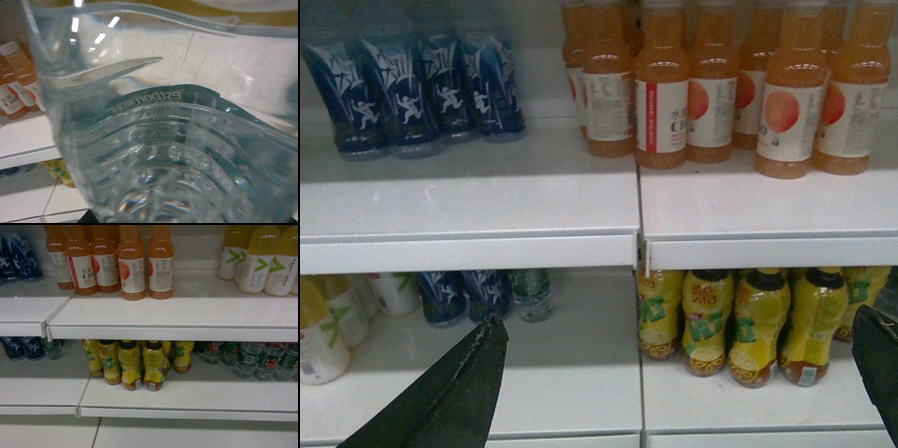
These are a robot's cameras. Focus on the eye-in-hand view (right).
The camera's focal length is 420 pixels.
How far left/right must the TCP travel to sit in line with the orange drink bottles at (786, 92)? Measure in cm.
15.1 centimetres right
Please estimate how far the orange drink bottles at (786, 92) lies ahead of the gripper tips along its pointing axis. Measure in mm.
387 millimetres
